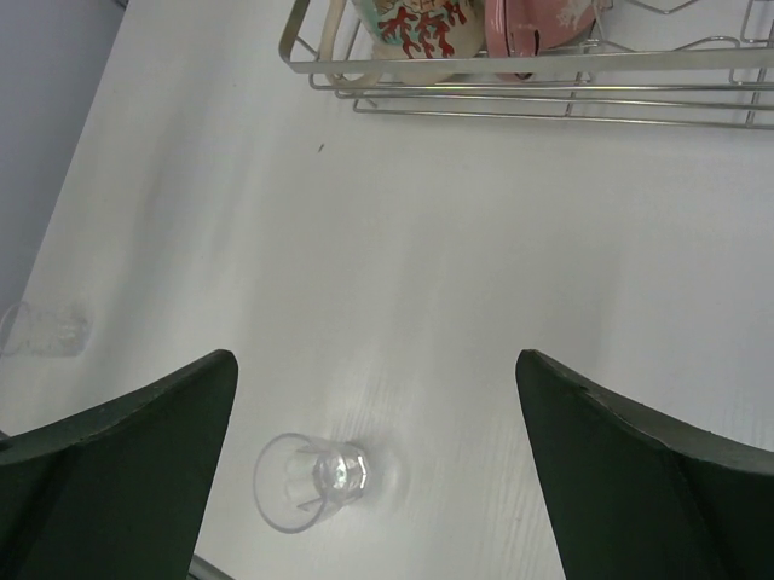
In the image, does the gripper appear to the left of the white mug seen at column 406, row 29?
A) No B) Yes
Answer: B) Yes
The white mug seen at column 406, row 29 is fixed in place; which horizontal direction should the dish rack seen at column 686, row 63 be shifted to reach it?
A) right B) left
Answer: B) left
